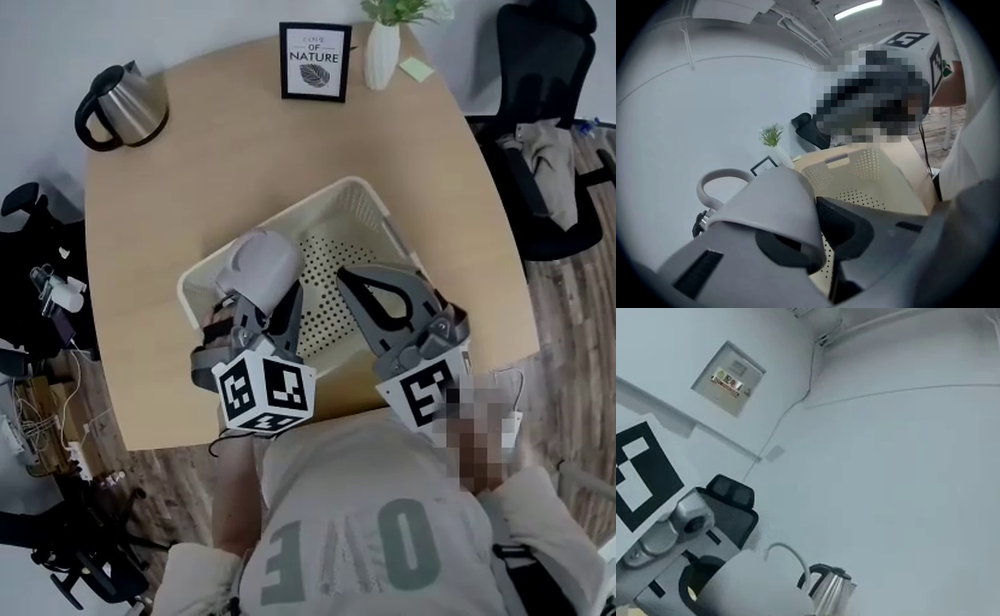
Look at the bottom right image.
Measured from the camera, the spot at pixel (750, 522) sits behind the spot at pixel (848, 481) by 21 cm.
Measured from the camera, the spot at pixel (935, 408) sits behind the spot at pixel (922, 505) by 24 cm.
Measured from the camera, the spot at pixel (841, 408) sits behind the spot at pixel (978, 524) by 107 cm.
